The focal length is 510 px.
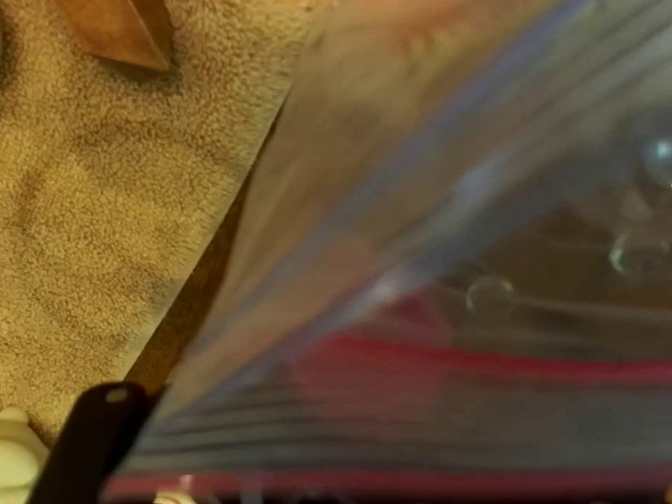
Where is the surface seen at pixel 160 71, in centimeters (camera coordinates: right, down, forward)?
(-5.8, -6.0, 16.6)

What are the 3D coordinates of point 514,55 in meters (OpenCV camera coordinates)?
(0.055, -0.061, 0.165)

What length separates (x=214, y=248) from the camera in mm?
204

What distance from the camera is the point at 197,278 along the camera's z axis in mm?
213

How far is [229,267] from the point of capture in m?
0.209

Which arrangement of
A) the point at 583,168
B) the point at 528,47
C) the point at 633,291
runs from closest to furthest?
the point at 528,47 → the point at 583,168 → the point at 633,291

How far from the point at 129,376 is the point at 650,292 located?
228 millimetres

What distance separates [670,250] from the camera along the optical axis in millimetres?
195

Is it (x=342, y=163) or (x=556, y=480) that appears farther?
(x=342, y=163)

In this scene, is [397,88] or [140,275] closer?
[397,88]

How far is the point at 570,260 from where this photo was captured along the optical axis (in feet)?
0.656

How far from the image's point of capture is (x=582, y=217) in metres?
0.192

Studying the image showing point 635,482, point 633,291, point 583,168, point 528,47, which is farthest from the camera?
point 633,291

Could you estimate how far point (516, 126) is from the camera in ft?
0.590

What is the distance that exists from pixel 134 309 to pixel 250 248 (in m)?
0.061

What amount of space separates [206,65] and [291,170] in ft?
0.152

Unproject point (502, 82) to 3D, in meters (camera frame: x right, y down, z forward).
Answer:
(0.053, -0.055, 0.171)

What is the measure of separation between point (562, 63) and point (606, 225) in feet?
0.201

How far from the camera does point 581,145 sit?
18.1cm

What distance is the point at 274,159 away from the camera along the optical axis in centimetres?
18.3

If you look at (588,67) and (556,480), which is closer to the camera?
(556,480)

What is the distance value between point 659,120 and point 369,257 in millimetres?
105
